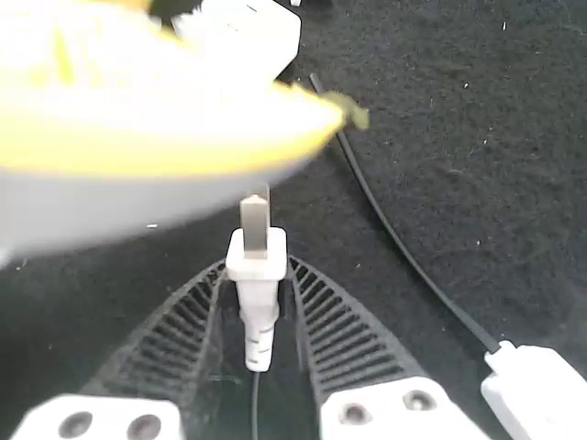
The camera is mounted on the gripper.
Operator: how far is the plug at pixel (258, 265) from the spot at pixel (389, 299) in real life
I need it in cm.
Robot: about 7.4 centimetres
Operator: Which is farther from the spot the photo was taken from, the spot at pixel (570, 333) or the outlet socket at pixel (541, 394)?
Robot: the spot at pixel (570, 333)
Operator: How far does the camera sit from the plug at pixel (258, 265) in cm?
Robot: about 11.6 centimetres
